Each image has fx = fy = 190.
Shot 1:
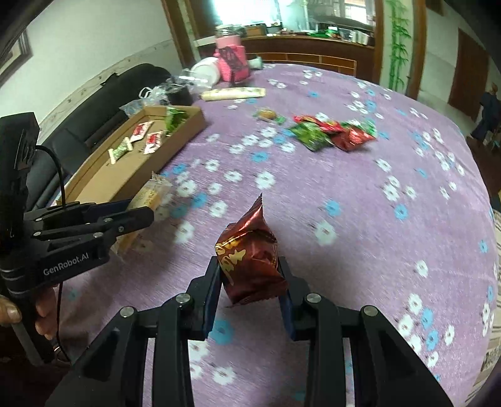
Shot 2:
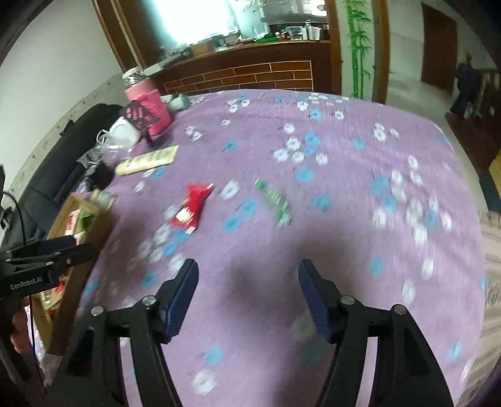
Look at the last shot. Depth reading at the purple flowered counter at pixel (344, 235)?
7.2 inches
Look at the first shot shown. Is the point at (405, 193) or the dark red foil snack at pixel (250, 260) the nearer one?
the dark red foil snack at pixel (250, 260)
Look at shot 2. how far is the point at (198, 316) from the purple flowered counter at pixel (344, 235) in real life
6.8 inches
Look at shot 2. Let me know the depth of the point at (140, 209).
10.7 inches
